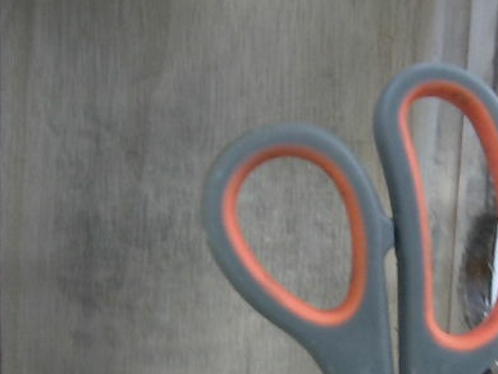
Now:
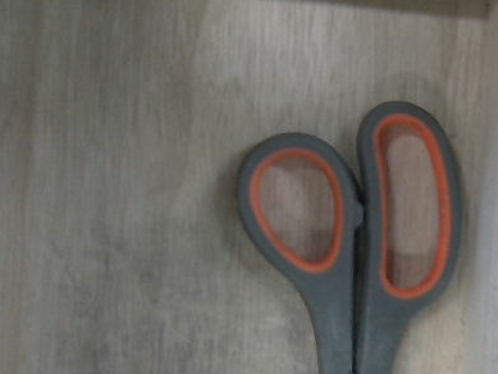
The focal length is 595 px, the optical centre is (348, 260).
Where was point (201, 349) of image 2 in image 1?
[180, 219]
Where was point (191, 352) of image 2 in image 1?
[171, 222]
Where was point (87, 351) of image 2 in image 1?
[81, 219]
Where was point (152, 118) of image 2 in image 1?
[136, 15]
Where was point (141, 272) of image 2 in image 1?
[127, 150]
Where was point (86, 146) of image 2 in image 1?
[78, 39]
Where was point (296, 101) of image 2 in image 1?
[261, 2]
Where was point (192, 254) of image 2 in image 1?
[171, 134]
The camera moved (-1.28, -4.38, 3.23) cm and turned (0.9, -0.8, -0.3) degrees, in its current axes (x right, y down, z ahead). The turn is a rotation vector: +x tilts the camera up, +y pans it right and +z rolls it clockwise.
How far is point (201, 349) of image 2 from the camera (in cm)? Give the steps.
In image 1: (180, 219)
Lens distortion: small
With the camera's turn undone = (180, 219) rotated by (-0.9, 0.8, 0.3) degrees = (189, 228)
Shift in y = 228 - 349 = -121 px
Pixels from centre = 228 - 260 = -32 px
Depth = (focal length * move down - pixels from centre * move ahead) / shift = (595 * (-4.38) - (-32) * 3.23) / (-121) = (-2606.1 - (-103.36)) / (-121) = -2502.74 / (-121) = 20.7 cm
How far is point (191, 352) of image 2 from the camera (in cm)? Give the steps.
In image 1: (171, 222)
Lens distortion: small
With the camera's turn undone = (171, 222) rotated by (-0.9, 0.8, 0.3) degrees = (180, 231)
Shift in y = 231 - 352 = -121 px
Pixels from centre = 231 - 260 = -29 px
Depth = (focal length * move down - pixels from centre * move ahead) / shift = (595 * (-4.38) - (-29) * 3.23) / (-121) = (-2606.1 - (-93.67)) / (-121) = -2512.43 / (-121) = 20.8 cm
